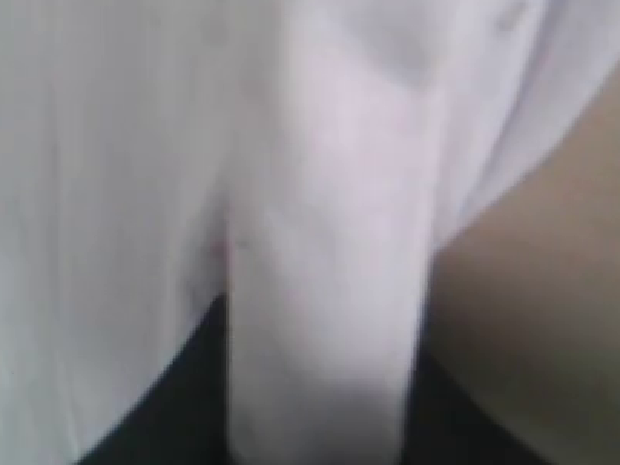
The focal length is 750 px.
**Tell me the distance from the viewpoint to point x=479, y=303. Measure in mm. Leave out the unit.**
107

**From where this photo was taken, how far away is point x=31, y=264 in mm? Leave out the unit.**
201

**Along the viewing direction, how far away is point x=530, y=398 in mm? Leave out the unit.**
108

